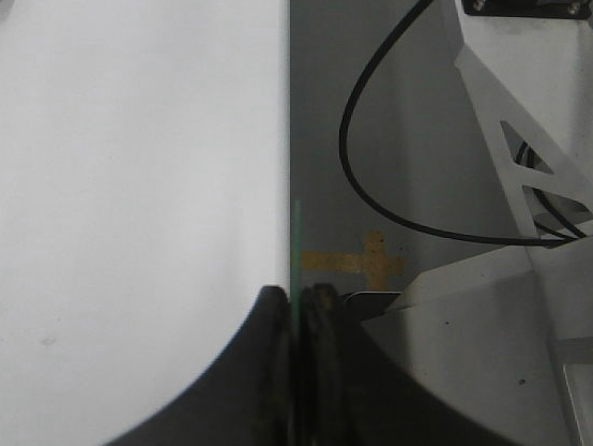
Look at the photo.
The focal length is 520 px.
In terms of distance from the camera, does point (462, 41) exceed point (222, 314)?
Options: Yes | No
Yes
Is point (6, 441) further back in the scene than point (411, 100)?
Options: No | Yes
No
When you look at this photo, can you tell me which of the two, point (497, 302) or point (109, 168), is positioned farther away from the camera that took it?
Options: point (497, 302) | point (109, 168)
point (497, 302)
